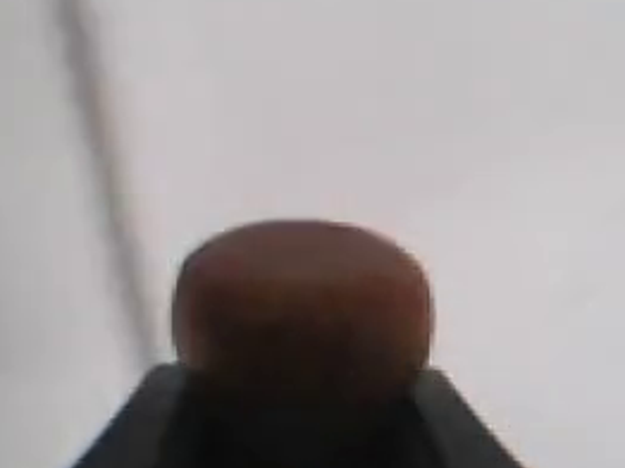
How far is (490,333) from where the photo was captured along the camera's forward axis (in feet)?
0.816

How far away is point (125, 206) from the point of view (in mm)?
217

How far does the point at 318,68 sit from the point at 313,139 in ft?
0.046

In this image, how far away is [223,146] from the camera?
224 millimetres

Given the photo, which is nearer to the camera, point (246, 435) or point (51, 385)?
point (246, 435)

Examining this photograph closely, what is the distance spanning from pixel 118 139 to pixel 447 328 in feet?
0.260

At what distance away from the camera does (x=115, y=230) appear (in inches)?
8.55

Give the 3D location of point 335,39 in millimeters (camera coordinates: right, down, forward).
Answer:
(4, -38, 229)

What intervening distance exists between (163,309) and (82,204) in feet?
0.082

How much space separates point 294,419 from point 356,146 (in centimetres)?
13.4

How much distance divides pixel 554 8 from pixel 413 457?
16.7cm

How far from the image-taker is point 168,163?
22.0 centimetres

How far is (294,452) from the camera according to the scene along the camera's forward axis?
10.3 centimetres

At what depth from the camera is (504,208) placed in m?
0.247

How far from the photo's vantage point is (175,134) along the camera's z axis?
220mm

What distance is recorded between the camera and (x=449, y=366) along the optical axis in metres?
0.246

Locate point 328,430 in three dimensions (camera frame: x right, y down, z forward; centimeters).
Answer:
(0.1, 1.7, 10.4)

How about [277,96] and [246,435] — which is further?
[277,96]

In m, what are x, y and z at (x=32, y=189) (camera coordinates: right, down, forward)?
(-0.051, -0.008, 0.211)

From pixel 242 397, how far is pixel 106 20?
0.405 feet
